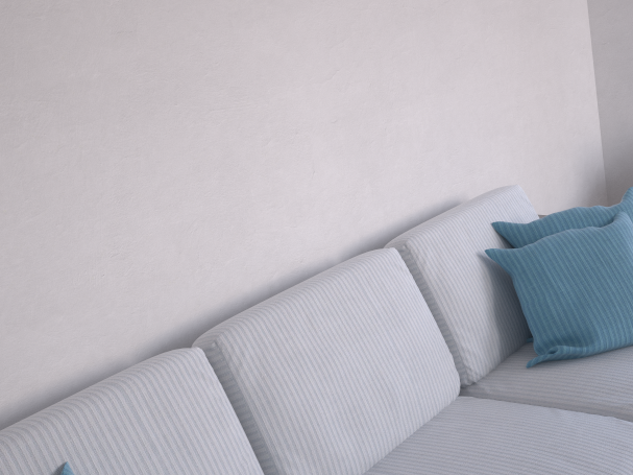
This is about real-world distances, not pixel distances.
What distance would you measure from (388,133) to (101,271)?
103cm

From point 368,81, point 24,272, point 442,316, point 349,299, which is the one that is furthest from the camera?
point 368,81

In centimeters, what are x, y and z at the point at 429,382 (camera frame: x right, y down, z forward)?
(26, 33, 212)

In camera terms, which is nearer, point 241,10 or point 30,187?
point 30,187

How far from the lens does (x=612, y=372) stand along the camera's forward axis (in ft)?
7.18

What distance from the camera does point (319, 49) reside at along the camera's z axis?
2287mm

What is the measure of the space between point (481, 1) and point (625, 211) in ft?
2.79

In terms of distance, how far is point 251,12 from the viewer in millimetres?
2092

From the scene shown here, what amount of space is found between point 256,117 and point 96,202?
49 centimetres

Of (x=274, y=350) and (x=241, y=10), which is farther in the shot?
(x=241, y=10)

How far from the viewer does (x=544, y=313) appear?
2315 millimetres

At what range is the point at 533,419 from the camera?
2.02m

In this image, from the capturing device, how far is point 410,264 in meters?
2.29

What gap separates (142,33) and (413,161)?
3.35 feet

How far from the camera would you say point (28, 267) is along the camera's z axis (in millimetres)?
1656

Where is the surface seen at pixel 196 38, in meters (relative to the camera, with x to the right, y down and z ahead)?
(-0.26, -0.43, 1.96)

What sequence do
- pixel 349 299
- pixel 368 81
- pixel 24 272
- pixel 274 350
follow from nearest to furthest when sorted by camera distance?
1. pixel 24 272
2. pixel 274 350
3. pixel 349 299
4. pixel 368 81

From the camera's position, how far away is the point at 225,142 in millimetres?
2038

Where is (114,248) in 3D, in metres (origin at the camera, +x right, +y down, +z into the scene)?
(-0.40, 0.02, 1.81)

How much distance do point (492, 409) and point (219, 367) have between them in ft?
2.22

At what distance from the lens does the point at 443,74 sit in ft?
9.01

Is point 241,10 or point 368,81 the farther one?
point 368,81

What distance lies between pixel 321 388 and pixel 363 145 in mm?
789
